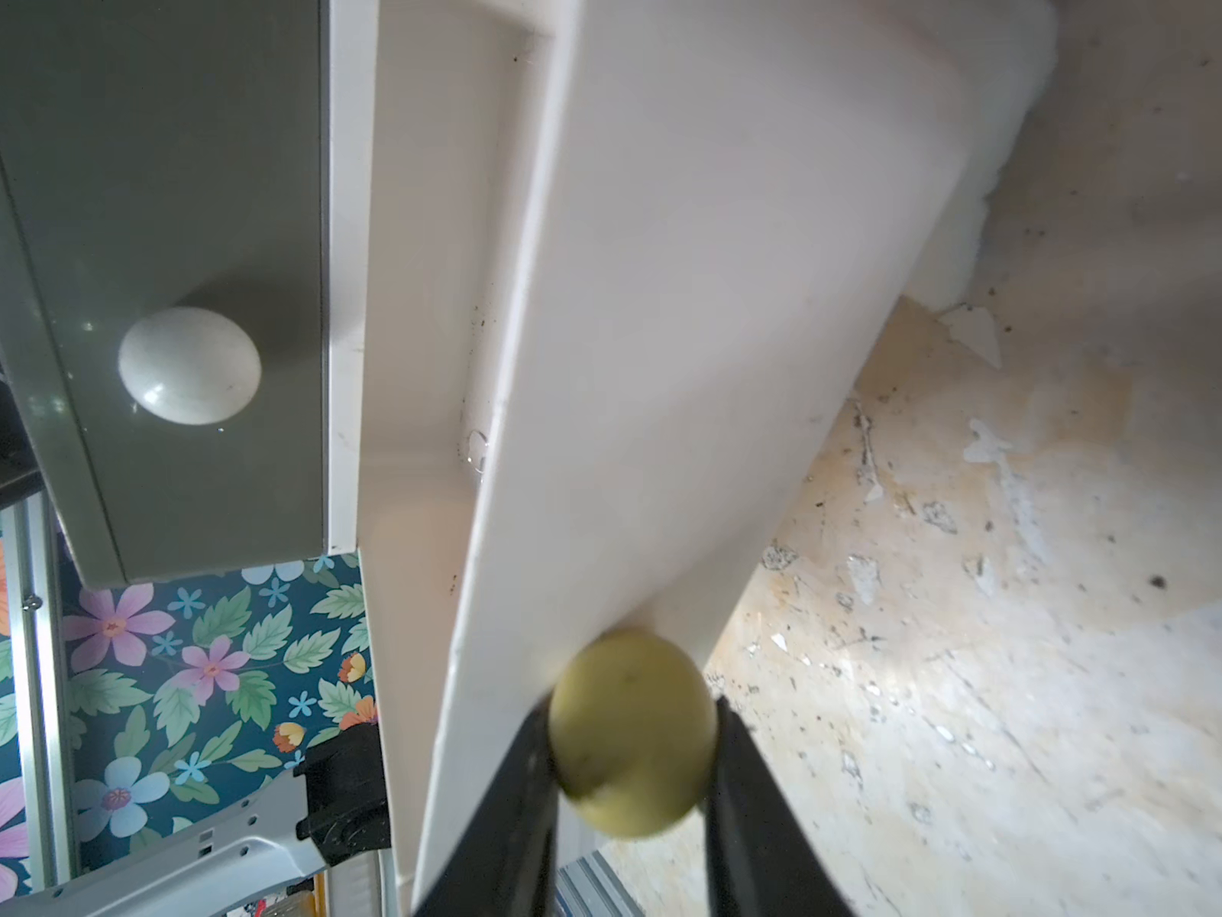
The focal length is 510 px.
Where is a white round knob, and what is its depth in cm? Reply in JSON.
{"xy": [189, 364], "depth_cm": 13.2}
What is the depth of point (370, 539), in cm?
22.8
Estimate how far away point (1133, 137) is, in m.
0.114
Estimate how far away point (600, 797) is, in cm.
7.6
